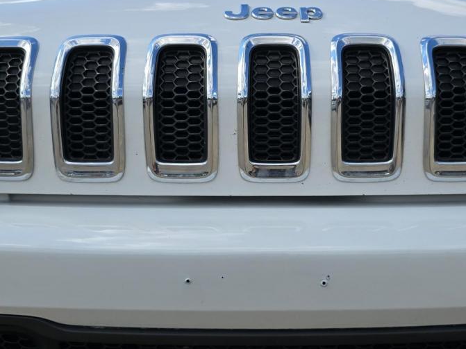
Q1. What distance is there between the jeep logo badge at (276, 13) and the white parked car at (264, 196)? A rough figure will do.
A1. 0.4 m.

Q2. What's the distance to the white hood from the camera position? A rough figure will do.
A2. 1.9 m.

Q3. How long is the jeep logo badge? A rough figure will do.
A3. 0.2 m.

